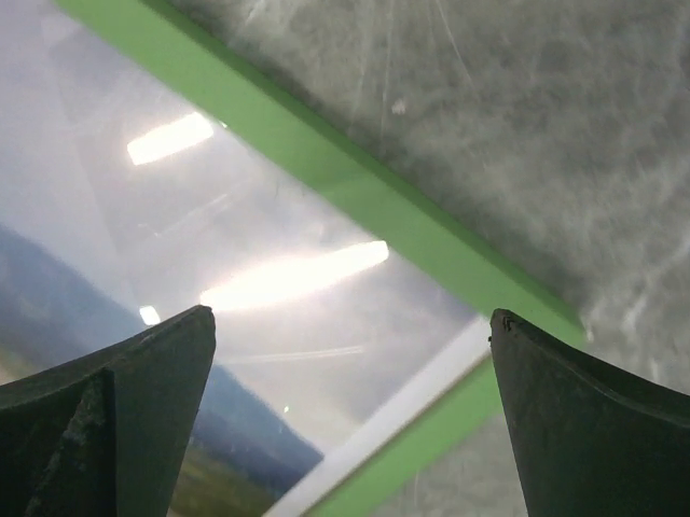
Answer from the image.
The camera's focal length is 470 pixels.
If you measured from the camera, would point column 272, row 380 or point column 402, row 170 be closer?
Point column 402, row 170
Estimate the true distance between point column 127, row 439 and point column 201, row 49.
5 inches
Which is closer: point column 201, row 49, point column 127, row 439?
Point column 127, row 439
